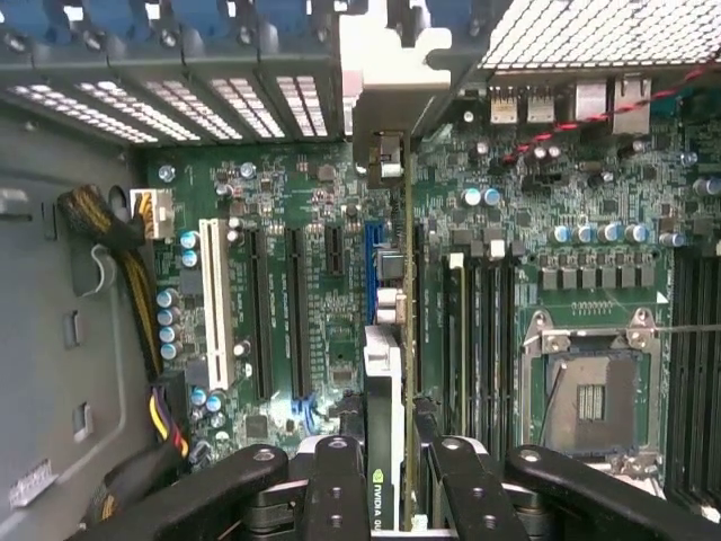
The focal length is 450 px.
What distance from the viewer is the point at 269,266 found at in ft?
0.764

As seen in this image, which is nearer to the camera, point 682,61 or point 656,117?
point 682,61

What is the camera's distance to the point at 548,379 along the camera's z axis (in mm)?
238

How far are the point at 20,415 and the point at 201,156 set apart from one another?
0.453 ft

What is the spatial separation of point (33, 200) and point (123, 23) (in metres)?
0.083

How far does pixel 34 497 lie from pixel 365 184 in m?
0.186

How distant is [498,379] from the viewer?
23.9 centimetres

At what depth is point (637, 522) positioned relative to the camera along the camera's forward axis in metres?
0.078

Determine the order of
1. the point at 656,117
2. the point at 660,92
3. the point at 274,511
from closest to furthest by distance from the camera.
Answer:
the point at 274,511, the point at 660,92, the point at 656,117

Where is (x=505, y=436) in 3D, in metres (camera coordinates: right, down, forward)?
(0.080, 0.088, 0.242)

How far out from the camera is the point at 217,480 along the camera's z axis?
8.9 centimetres

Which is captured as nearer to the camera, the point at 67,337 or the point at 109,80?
the point at 109,80

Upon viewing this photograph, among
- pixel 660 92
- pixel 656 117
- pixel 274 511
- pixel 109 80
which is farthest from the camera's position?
pixel 656 117

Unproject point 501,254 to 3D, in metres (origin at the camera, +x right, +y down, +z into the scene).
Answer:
(0.069, -0.011, 0.214)

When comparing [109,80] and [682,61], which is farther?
[682,61]

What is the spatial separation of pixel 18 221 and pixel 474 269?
192mm

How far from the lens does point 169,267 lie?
23.2 centimetres

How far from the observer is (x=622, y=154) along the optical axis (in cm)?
22.6

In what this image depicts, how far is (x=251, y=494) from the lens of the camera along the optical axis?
0.091 metres

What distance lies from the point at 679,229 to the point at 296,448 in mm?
237

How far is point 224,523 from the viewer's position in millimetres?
87

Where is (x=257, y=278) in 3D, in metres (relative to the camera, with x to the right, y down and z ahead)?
(-0.052, 0.002, 0.228)

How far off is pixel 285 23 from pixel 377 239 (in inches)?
4.92
